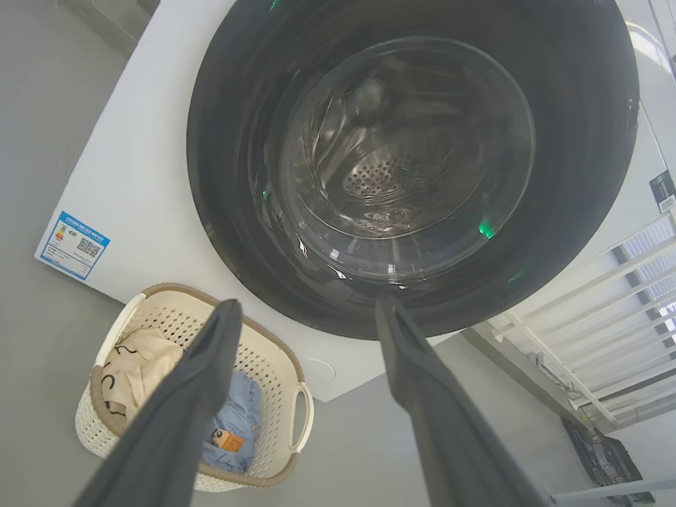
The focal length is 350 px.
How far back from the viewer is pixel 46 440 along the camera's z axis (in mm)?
374

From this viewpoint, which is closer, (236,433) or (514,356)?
(236,433)

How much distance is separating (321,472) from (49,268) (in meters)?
0.576

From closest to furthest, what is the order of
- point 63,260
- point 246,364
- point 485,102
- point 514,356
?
point 485,102 < point 63,260 < point 246,364 < point 514,356

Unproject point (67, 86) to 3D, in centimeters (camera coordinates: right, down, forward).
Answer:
(-60.4, -37.4, 71.0)

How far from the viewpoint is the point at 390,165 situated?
0.445 meters

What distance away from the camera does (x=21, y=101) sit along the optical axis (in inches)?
23.92

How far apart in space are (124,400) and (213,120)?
0.338 m

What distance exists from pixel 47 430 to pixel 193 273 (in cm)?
24.9

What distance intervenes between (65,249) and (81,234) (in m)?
0.042

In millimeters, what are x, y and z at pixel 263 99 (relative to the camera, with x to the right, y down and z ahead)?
(-74, -152, 333)

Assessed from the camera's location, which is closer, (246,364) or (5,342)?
(5,342)

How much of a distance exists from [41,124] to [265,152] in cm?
55.5

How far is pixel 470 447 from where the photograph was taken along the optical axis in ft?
0.214

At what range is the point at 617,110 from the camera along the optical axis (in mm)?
330

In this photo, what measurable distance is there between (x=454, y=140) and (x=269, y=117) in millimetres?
219

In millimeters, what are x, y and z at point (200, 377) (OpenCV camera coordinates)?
(-33, 30, 81)

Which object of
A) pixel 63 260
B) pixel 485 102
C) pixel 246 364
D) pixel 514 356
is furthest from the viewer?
pixel 514 356

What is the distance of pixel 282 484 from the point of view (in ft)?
1.863

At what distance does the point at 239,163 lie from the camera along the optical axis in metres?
0.372

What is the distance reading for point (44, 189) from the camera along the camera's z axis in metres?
0.544

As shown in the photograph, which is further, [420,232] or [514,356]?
[514,356]

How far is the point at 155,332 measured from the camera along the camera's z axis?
19.79 inches
